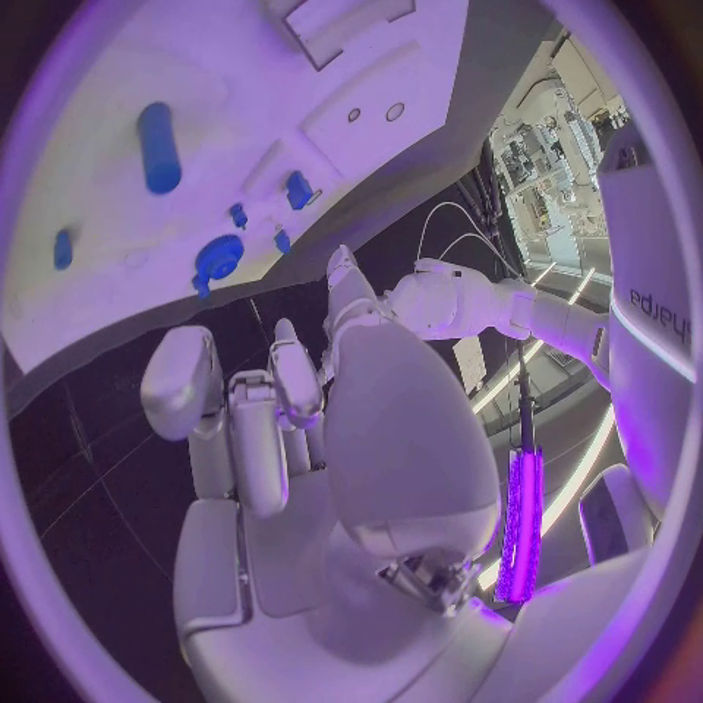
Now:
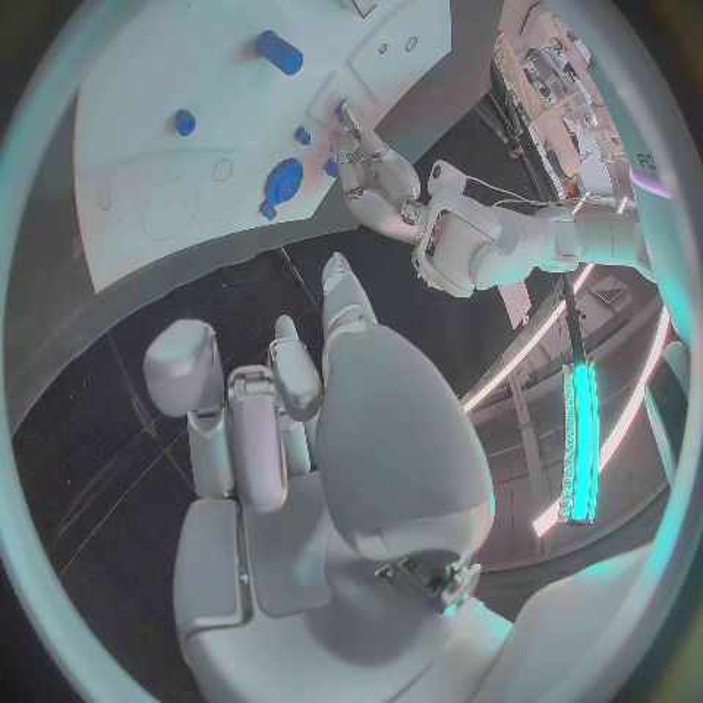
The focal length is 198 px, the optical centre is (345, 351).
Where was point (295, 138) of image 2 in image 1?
[230, 215]
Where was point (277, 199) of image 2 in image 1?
[210, 276]
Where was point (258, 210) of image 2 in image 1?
[189, 283]
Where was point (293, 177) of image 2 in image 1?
[230, 254]
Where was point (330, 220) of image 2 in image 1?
[285, 277]
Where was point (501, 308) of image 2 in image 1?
[456, 374]
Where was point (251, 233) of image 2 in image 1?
[185, 300]
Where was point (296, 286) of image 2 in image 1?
[249, 325]
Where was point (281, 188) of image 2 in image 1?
[216, 265]
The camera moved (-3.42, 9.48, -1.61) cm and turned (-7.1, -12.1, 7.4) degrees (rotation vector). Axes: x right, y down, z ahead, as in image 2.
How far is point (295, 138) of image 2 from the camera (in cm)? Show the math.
Match in image 1: (230, 215)
Lens distortion: too large to triangulate
Depth by eye ≈ 18.8 cm
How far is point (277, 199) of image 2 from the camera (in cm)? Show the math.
Match in image 1: (210, 276)
Lens distortion: too large to triangulate
Depth by eye ≈ 24.4 cm
